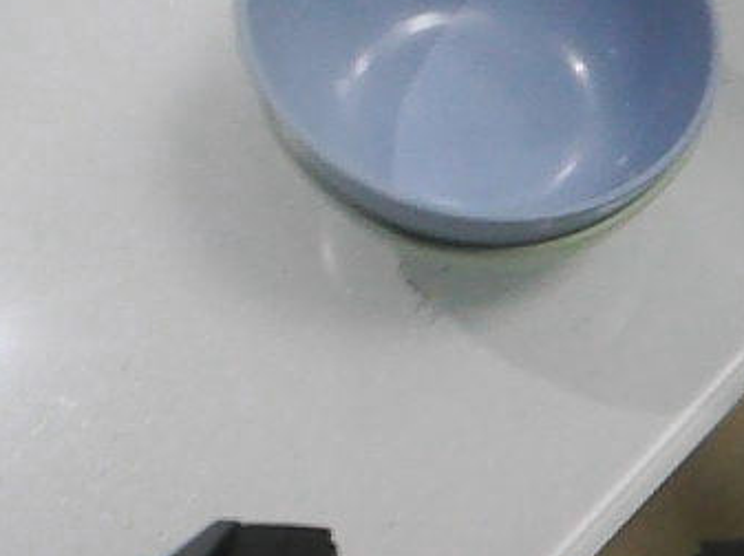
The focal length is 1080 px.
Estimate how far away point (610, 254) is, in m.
0.357
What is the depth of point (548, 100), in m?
0.365
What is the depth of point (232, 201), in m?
0.359
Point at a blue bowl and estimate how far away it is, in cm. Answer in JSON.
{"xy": [482, 51], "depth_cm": 36.5}
